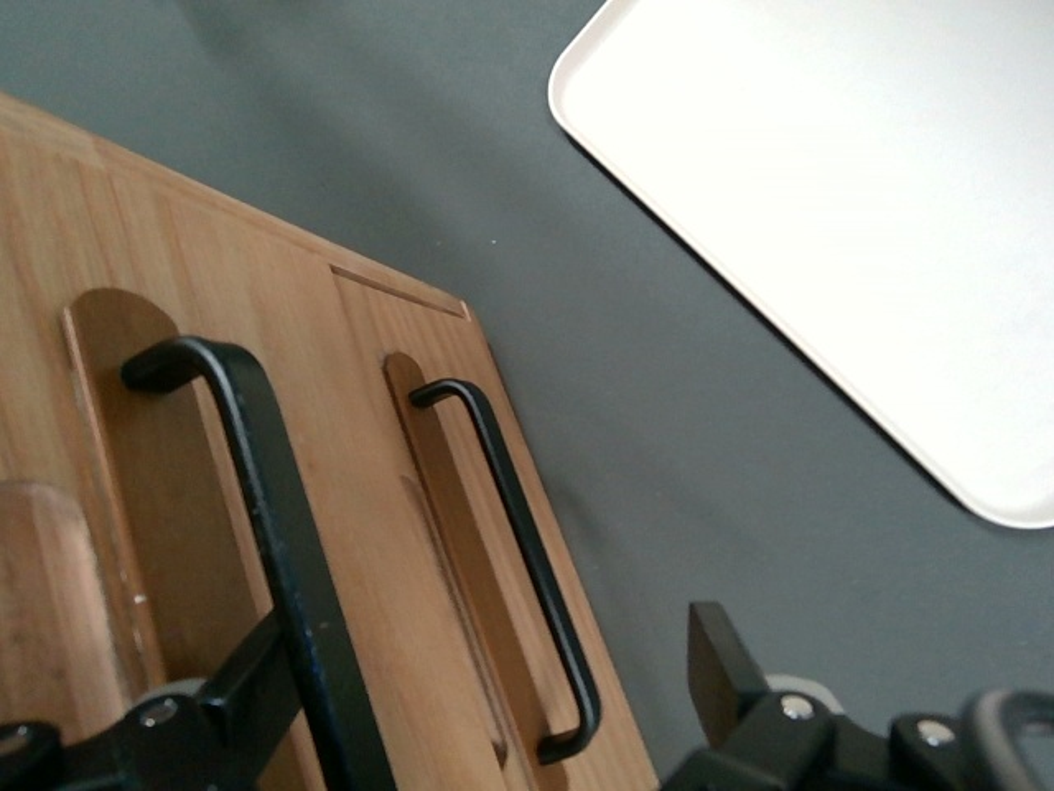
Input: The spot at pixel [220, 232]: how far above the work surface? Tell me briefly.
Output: It's 0.213 m up.
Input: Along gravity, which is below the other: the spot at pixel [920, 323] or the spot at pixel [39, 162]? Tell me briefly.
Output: The spot at pixel [920, 323] is lower.
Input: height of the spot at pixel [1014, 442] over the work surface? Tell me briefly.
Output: It's 0.000 m up.
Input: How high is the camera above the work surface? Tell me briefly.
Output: The camera is at 0.387 m.
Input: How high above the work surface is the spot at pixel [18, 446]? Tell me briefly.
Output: Its height is 0.297 m.
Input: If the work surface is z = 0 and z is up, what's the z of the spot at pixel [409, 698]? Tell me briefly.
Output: It's 0.200 m up.
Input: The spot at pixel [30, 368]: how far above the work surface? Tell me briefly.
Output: It's 0.290 m up.
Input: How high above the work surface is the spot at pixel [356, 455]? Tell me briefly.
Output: Its height is 0.181 m.
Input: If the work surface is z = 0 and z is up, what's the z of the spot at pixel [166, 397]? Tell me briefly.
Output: Its height is 0.258 m.
